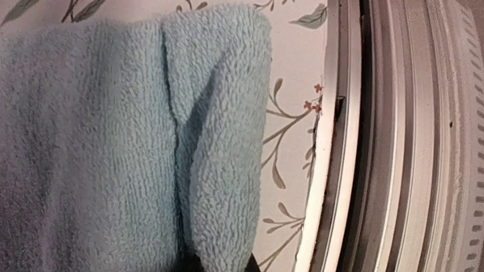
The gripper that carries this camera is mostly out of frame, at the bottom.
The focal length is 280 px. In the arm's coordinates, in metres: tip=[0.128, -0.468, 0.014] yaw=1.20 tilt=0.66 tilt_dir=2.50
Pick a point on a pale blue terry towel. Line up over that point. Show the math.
Pale blue terry towel: at (114, 134)
Where the gripper would land: (223, 262)
Offset right in the picture ~ -0.038 m
Offset up in the picture ~ 0.045 m
Picture right, in the arm's axes = (cos(yaw), sin(yaw)) = (cos(1.20), sin(1.20)) = (0.362, 0.932)
Picture up, in the arm's axes = (-sin(yaw), cos(yaw)) = (-0.932, 0.362)
Move = offset right * picture right + offset up * picture up = -0.038 * (0.362, 0.932) + 0.045 * (-0.932, 0.362) = (-0.056, -0.019) m
Goal = tip + move = (0.128, -0.468) + (-0.056, -0.019) = (0.072, -0.487) m
Distance to move = sqrt((-0.056)**2 + (-0.019)**2) = 0.059 m
Lined up before the move (within 0.02 m)? 0.059 >= 0.02, so no
